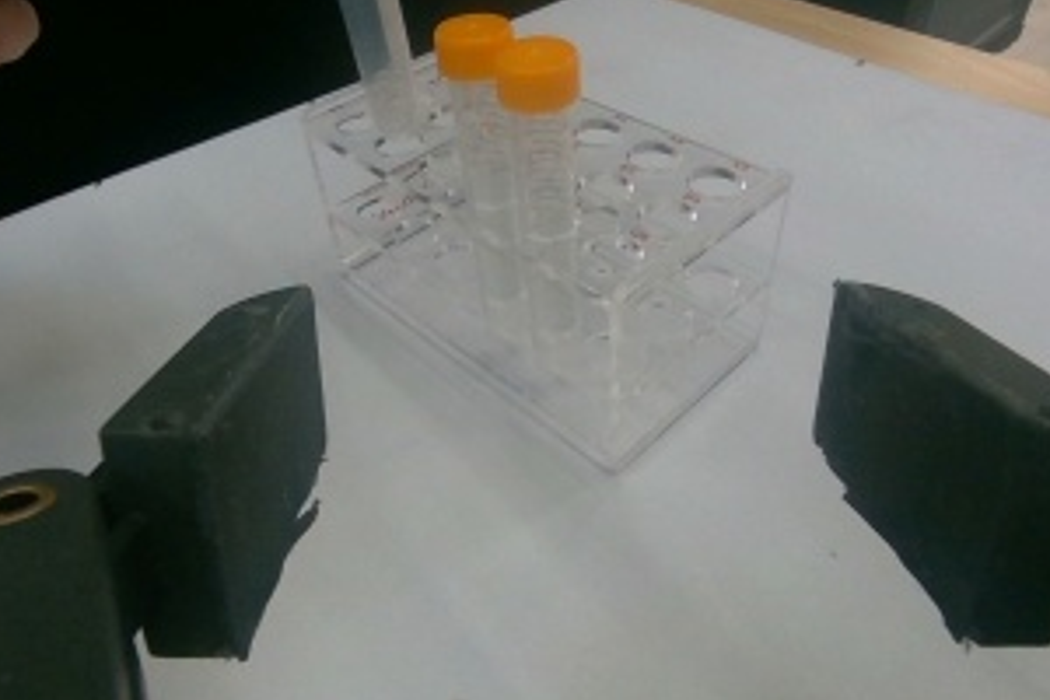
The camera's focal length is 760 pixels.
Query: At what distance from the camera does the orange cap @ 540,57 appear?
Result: approx. 18.4 centimeters
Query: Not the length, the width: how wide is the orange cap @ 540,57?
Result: approx. 1.9 centimeters
